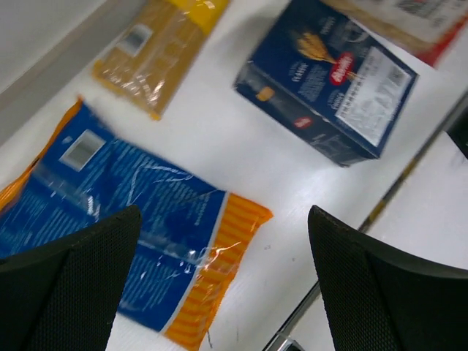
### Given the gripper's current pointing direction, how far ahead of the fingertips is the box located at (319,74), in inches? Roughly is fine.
approximately 9 inches

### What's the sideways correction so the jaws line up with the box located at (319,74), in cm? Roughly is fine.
right by 10 centimeters

